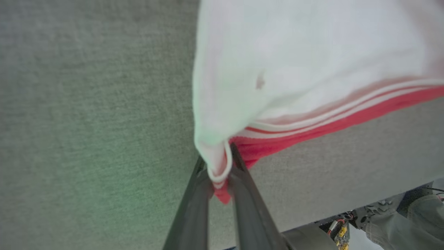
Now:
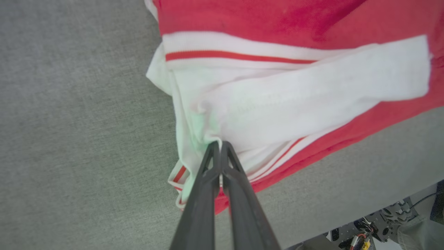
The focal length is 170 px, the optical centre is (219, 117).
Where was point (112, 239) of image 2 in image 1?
[61, 195]
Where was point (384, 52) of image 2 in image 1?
out of view
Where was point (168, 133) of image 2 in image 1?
[175, 14]
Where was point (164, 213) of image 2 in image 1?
[152, 164]
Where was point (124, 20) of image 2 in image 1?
out of view
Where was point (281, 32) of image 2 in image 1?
out of view
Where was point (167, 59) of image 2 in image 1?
moved
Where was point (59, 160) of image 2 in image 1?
out of view
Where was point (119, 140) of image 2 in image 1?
[76, 9]
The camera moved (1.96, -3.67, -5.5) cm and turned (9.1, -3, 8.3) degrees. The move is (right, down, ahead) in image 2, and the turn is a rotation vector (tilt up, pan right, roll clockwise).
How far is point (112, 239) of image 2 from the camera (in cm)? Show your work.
Same point in image 1: (61, 195)
Lens distortion: too large to triangulate
Estimated depth ≈ 13.0 cm
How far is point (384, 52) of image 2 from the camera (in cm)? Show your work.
Same point in image 1: out of view, so can't triangulate
Estimated depth ≈ 13.5 cm
